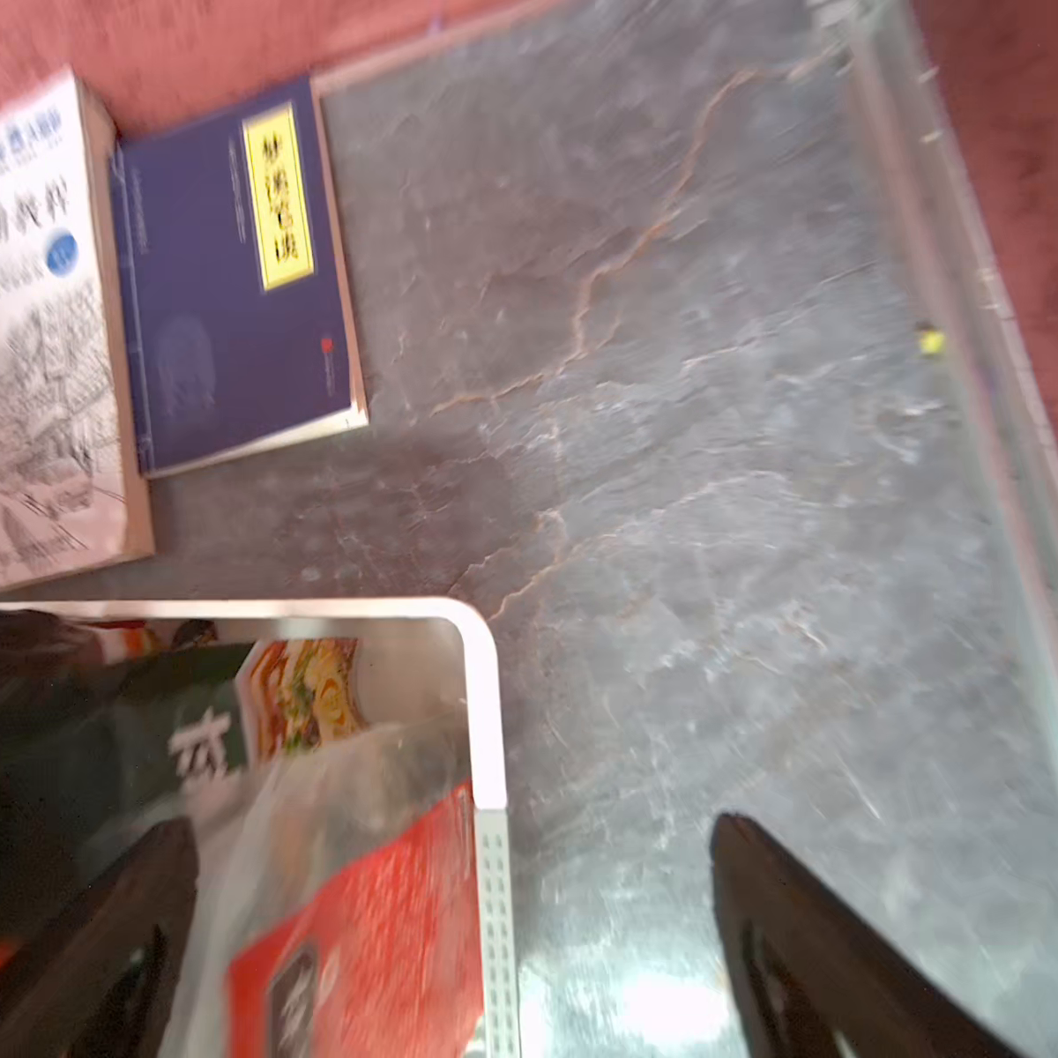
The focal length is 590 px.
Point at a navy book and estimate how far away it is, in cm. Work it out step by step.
Position in the image: (239, 321)
Edge pixels: (203, 118), (254, 452)
Size in pixels = √((254 − 203)² + (452 − 118)²) = 338 px
True size ≈ 18.3 cm
Distance = focal length × true size / size in pixels = 590 × 18.3 / 338 = 31.9 cm
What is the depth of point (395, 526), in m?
0.299
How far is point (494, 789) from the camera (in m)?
0.198
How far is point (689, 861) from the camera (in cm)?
26.0
